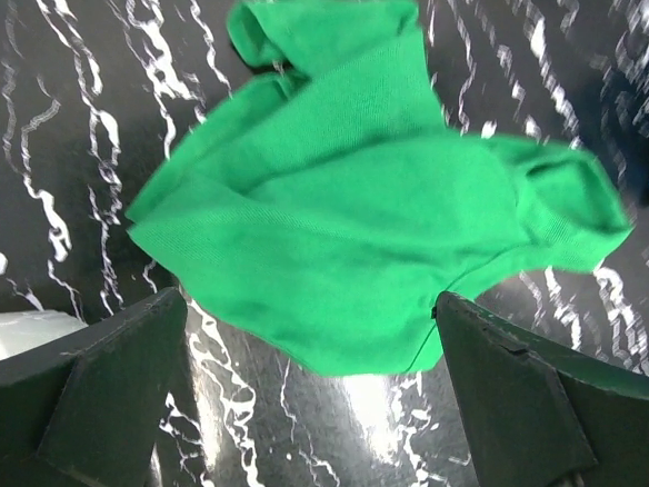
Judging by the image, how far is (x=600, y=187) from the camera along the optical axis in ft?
1.161

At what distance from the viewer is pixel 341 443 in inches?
13.49

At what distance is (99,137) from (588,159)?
1.256 feet

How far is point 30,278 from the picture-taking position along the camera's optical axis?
310mm

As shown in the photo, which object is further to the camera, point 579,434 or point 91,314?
point 91,314

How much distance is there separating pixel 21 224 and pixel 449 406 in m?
0.360

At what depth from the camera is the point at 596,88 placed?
1.289 feet

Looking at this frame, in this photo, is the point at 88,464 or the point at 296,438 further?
the point at 296,438

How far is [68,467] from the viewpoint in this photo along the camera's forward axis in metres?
0.079

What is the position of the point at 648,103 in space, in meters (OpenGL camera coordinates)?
(0.300, 0.129, -0.401)

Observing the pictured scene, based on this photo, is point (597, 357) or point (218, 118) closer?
point (218, 118)

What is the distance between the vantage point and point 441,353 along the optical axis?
341 mm

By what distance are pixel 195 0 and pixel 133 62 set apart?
2.74 inches

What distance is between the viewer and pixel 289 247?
0.284m

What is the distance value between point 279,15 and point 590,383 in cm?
31.0

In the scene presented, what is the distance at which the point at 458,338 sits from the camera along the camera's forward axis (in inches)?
5.17

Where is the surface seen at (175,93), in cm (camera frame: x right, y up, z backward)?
(-11.6, 11.6, -33.1)

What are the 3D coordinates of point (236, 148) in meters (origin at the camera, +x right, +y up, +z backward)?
(-0.063, 0.067, -0.305)

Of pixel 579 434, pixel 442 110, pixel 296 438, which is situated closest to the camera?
pixel 579 434

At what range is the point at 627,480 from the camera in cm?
6.3

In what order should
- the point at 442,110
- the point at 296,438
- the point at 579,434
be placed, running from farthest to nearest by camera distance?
the point at 442,110, the point at 296,438, the point at 579,434

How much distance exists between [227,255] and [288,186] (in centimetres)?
6.2
